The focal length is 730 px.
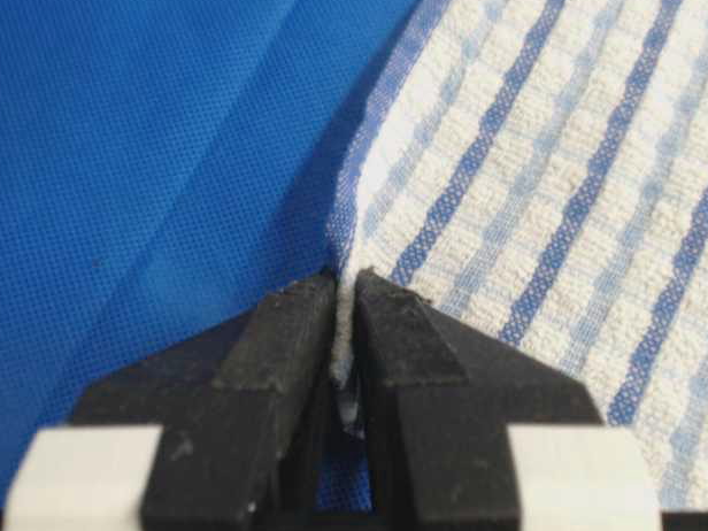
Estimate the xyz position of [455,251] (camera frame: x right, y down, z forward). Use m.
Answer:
(0.023, -0.003, 0.169)

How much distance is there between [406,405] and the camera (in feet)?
0.276

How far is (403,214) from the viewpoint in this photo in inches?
6.67

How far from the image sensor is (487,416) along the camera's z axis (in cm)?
8.3

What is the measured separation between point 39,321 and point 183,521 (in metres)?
0.098

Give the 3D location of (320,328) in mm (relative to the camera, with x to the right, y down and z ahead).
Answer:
(-6, 11, 130)

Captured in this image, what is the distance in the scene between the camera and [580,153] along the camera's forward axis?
179 mm

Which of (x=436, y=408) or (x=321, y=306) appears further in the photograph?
(x=321, y=306)

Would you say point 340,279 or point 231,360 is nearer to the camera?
point 231,360

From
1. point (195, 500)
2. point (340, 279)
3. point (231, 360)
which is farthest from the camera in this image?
point (340, 279)

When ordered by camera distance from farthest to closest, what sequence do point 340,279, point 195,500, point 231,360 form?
point 340,279 > point 231,360 > point 195,500

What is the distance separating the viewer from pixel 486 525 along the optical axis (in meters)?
0.071

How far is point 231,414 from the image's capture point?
0.086m

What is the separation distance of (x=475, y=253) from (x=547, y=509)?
0.102m

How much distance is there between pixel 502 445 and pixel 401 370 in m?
0.022

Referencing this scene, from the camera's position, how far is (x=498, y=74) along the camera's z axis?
18.3cm

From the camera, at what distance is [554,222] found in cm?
17.4

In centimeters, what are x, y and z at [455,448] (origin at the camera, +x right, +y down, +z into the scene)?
(1.1, 1.9, 7.7)

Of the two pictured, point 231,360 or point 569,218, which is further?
point 569,218

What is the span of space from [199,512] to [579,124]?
0.143 meters

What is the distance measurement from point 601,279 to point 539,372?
0.084 meters

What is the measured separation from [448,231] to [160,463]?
10.8cm

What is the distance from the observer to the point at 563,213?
175 mm
